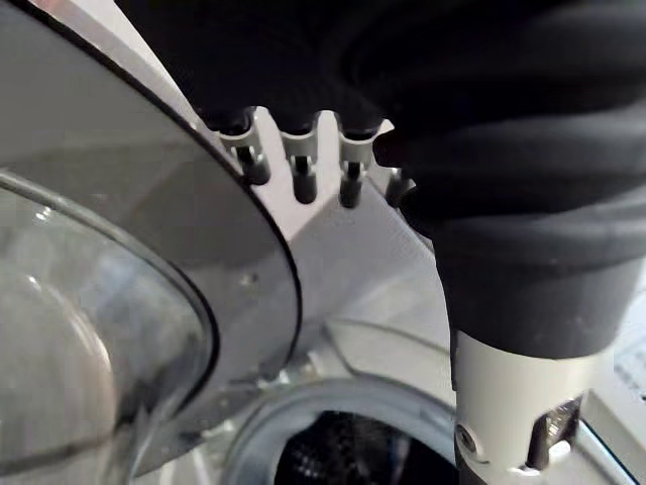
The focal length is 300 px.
(1) Which one is deeper in the image, point (457, 448) or point (510, 345)?
Solution: point (457, 448)
(2) In the actual world, point (167, 348) is how far from point (172, 398), in cm?
Solution: 6.1 cm
(3) Tell me the distance between the camera and point (167, 348). (in cm)
Solution: 19.5 cm
(4) Estimate the camera's range to point (172, 398). (in cm)
Solution: 22.9 cm
(5) Estimate the true distance between point (490, 309) and point (510, 345). (in cm)
Solution: 0.9 cm
(6) How far from the camera would you say point (188, 112) is, in cm?
Solution: 11.9 cm
(7) What's the z-distance of point (490, 309) from the camera, in cm?
Solution: 6.8 cm
(8) Find the real distance, not the image one, between point (457, 448) and point (188, 112). (in cm)
Solution: 16.0 cm
